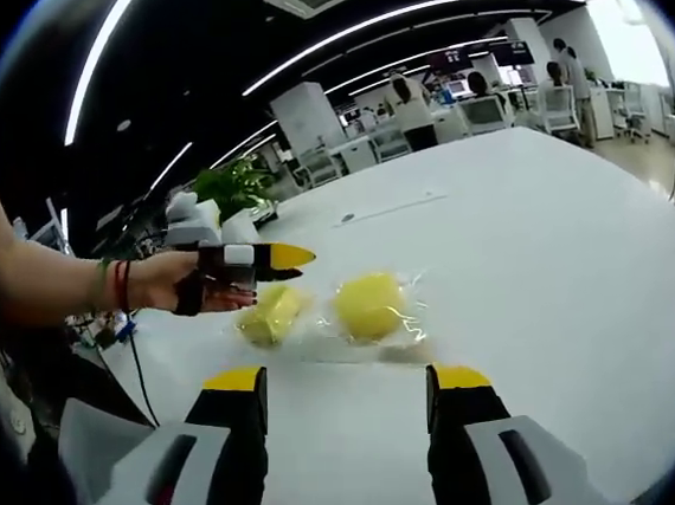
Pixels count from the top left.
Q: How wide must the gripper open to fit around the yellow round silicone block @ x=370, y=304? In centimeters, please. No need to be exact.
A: Looks like 7 centimeters.
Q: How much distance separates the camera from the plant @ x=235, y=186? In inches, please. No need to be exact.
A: 30 inches.
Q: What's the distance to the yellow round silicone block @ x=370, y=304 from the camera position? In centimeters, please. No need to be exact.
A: Close to 26 centimeters.
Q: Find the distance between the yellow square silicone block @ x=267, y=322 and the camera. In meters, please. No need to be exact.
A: Around 0.32 meters.
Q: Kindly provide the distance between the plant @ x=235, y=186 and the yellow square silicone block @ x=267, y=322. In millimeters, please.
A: They're about 621 millimeters apart.
